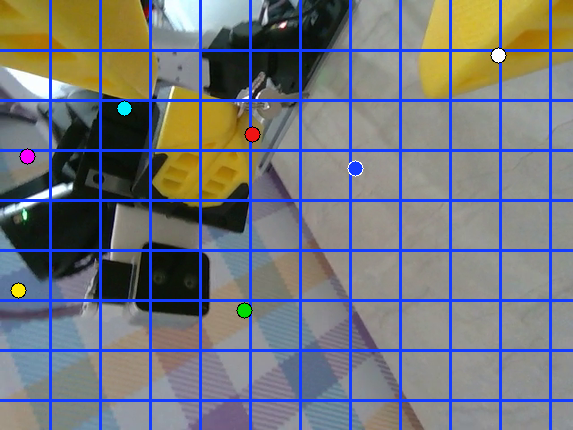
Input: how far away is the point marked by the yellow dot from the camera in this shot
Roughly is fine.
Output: 56 centimetres.
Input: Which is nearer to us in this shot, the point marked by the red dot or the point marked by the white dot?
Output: The point marked by the white dot.
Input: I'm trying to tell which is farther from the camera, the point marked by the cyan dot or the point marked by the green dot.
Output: The point marked by the green dot.
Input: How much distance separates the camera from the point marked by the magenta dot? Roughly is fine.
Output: 63 centimetres.
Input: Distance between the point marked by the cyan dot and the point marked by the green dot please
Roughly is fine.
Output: 52 centimetres.
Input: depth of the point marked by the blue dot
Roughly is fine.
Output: 52 centimetres.
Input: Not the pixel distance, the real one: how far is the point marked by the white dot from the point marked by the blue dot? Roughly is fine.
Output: 45 centimetres.
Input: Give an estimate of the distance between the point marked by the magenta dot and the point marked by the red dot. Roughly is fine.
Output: 66 centimetres.
